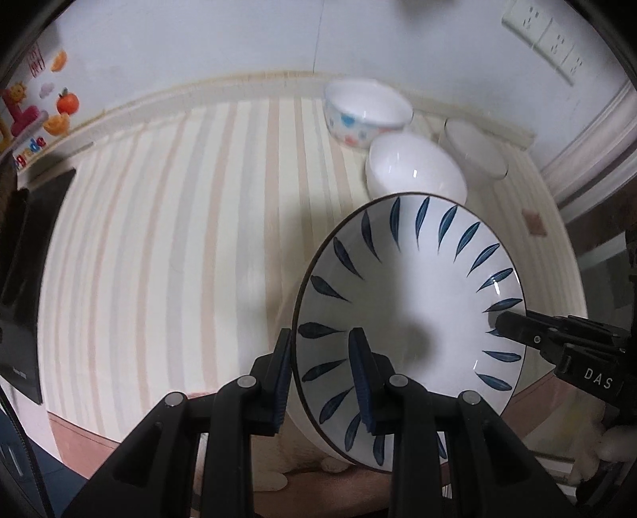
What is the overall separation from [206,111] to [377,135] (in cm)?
27.2

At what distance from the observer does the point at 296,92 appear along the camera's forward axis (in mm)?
321

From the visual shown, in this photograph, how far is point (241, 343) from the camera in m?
0.21

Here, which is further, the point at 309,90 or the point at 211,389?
the point at 309,90

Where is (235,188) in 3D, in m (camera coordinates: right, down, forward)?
(-0.101, -0.095, 0.261)

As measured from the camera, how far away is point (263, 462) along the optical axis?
17.3 centimetres

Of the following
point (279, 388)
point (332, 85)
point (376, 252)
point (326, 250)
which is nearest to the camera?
point (279, 388)

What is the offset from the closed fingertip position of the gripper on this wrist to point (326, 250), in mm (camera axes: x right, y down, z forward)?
(3, -46, 9)

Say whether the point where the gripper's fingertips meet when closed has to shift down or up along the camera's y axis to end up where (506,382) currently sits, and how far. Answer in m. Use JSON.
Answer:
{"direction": "down", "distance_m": 0.050}

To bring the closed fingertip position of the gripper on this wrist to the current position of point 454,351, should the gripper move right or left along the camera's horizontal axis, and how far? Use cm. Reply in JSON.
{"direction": "right", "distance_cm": 10.2}

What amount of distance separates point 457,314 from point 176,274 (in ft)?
0.86

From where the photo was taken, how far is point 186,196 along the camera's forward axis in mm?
252

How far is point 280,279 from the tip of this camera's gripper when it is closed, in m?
0.11

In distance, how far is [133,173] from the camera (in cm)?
25.5

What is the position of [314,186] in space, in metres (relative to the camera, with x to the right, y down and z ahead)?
(-0.009, -0.098, 0.273)

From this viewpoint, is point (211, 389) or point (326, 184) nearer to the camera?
point (211, 389)

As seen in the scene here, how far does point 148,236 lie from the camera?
23.1 centimetres

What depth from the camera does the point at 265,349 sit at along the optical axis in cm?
21.1

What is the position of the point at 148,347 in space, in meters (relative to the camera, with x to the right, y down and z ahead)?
(-0.175, 0.078, 0.194)

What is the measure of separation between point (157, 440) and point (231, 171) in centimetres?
28.8

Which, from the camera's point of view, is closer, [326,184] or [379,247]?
[379,247]

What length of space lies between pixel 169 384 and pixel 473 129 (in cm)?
52.4

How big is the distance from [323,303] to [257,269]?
0.12 metres

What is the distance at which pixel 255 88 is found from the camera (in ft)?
0.99

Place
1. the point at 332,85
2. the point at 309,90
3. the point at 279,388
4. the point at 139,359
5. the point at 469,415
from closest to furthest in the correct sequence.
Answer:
the point at 469,415 < the point at 279,388 < the point at 139,359 < the point at 332,85 < the point at 309,90

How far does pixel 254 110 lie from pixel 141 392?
1.313 ft

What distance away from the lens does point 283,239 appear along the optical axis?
0.814 feet
